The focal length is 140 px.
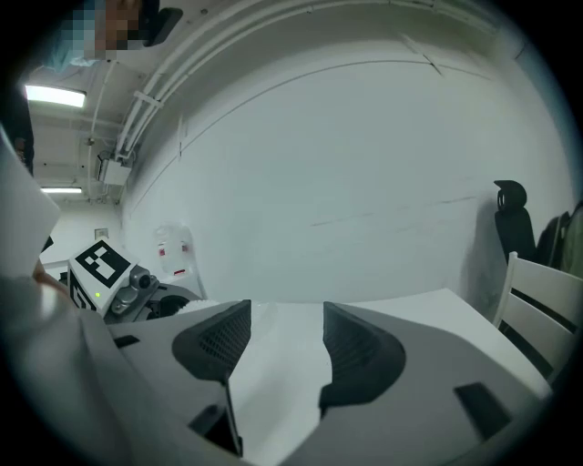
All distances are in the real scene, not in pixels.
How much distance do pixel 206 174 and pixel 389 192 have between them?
1.280 m

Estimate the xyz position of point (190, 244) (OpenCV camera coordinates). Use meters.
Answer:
(-0.915, 0.101, 1.111)

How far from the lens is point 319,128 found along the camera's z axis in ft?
2.175

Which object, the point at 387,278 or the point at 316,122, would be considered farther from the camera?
the point at 316,122

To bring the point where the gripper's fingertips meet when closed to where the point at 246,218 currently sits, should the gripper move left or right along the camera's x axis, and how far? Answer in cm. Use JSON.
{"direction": "left", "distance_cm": 27.3}

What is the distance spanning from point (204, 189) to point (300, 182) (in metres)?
0.810

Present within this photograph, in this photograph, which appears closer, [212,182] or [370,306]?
[370,306]

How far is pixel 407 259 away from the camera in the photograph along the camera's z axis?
56.1cm

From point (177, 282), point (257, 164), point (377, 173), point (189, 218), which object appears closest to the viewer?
point (377, 173)

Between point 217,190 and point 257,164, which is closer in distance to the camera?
point 257,164

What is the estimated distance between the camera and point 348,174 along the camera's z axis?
2.089 feet

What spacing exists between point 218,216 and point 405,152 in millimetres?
1242

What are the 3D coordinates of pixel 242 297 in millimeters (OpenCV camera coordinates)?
(-345, 468, 928)

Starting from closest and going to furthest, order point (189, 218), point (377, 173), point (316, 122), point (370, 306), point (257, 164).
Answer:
point (370, 306)
point (377, 173)
point (316, 122)
point (257, 164)
point (189, 218)

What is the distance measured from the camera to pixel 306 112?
677 millimetres

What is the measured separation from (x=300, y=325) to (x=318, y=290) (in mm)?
365

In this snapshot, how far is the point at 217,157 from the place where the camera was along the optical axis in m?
0.934

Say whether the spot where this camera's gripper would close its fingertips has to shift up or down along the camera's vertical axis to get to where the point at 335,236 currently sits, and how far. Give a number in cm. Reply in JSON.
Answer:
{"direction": "up", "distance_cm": 3.9}

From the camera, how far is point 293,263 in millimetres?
771

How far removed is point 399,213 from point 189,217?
1.541 m

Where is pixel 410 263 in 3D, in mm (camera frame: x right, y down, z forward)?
(608, 152, 556)

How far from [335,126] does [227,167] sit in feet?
2.522

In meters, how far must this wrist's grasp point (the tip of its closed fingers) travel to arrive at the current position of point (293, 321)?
0.393

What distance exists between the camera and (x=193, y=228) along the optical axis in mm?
1080

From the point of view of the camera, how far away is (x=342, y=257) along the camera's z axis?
2.215ft

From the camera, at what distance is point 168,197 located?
1243mm

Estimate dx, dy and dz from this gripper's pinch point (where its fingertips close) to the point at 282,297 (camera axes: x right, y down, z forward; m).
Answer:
(-0.037, 0.345, 0.705)
